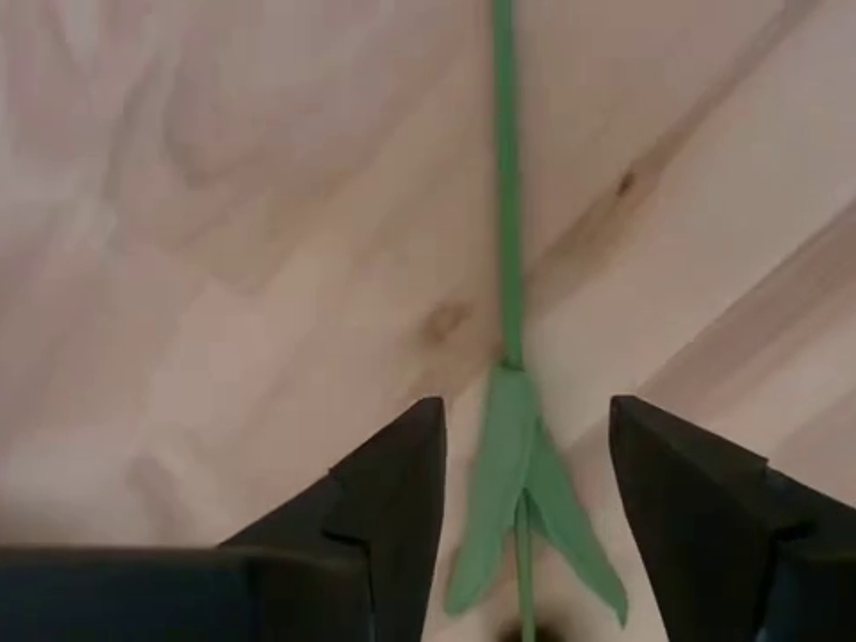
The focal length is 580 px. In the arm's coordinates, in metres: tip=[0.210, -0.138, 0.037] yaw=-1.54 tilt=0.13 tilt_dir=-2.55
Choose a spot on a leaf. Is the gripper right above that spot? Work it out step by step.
Leaf: at (510, 500)
Going straight down, the gripper lands at: (498, 324)
Gap right in the image ≈ 0.004 m
Gap up in the image ≈ -0.055 m
Image right, in the arm's axes = (cos(yaw), sin(yaw)) = (cos(-1.54), sin(-1.54)) = (0.031, -1.000)
Image up, in the arm's axes = (-sin(yaw), cos(yaw)) = (1.000, 0.031)
Move = gap right × image right + gap up × image up = 0.004 × (0.031, -1.000) + (-0.055) × (1.000, 0.031) = (-0.055, -0.006) m
Goal = tip + move = (0.210, -0.138) + (-0.055, -0.006) = (0.155, -0.144) m
Distance to move = √((-0.055)² + (-0.006)²) = 0.055 m
Lined up (within 0.02 m)? 0.055 ≥ 0.02, so no
